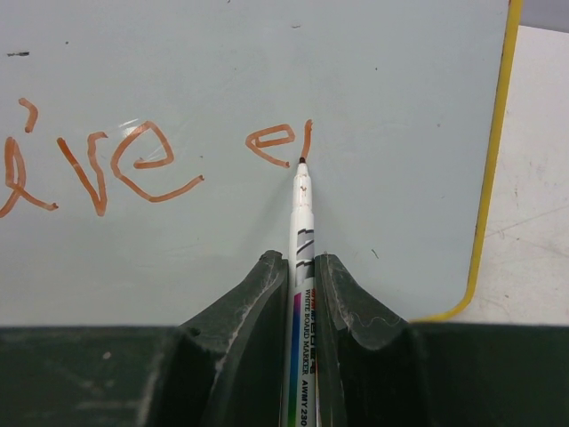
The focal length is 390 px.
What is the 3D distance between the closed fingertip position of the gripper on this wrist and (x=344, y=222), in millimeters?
43

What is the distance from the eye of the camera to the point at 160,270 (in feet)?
0.619

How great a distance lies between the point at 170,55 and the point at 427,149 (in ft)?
0.369

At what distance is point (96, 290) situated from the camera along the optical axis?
0.631 feet

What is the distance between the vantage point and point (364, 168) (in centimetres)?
17.1

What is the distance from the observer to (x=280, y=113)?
6.15 inches

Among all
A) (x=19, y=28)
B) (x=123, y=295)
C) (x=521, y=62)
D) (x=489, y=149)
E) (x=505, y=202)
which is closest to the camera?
(x=19, y=28)

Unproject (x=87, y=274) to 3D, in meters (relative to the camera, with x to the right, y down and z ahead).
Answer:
(-0.093, 0.029, 0.187)

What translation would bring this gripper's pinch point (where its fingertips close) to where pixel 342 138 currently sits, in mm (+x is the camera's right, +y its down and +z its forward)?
(19, -50, 14)

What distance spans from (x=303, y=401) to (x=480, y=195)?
0.134m

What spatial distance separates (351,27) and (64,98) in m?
0.110

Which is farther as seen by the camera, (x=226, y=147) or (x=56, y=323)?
(x=56, y=323)

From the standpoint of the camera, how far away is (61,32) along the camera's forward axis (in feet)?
0.449

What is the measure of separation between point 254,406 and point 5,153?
0.491 feet

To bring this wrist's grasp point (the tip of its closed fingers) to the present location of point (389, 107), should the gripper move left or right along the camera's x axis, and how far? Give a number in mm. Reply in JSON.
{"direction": "right", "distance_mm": 38}

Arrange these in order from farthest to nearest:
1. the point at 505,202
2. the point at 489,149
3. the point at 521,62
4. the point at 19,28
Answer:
the point at 521,62 → the point at 505,202 → the point at 489,149 → the point at 19,28

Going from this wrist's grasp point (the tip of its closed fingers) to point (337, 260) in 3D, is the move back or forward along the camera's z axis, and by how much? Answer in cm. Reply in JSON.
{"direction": "back", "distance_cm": 2.0}

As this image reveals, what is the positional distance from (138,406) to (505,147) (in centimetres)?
39.4

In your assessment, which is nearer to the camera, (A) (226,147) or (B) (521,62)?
(A) (226,147)

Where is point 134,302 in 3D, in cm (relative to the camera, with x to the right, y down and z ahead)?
(-7.4, 4.4, 19.7)

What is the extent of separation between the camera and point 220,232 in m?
0.180

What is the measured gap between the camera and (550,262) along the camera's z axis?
0.929 feet

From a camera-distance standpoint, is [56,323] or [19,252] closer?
[19,252]

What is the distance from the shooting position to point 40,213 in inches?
6.63

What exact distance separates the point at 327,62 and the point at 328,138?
0.030 m

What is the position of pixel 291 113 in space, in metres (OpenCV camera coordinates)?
(0.003, -0.041, 0.157)

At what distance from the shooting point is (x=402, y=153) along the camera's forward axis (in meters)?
0.169
